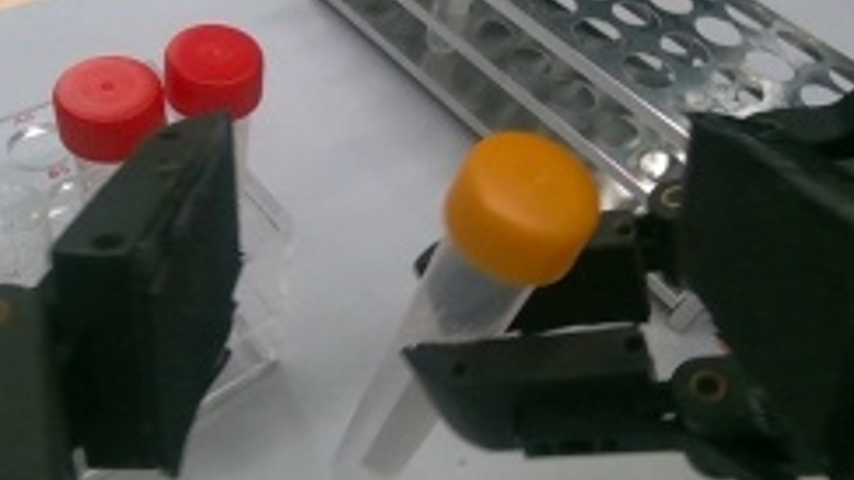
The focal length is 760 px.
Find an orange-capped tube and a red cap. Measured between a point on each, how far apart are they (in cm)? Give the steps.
Orange-capped tube: pixel (523, 197), depth ≈ 10.4 cm
Red cap: pixel (106, 92), depth ≈ 14.7 cm
Difference in the image plane ≈ 7.5 cm
Depth difference = 14.7 - 10.4 = 4.3 cm
Total distance = sqrt(difference in the image plane^2 + depth difference^2) = sqrt(7.5^2 + 4.3^2) = 8.6 cm
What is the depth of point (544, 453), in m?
0.128
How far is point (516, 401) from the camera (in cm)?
12.1
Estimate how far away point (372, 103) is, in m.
0.348
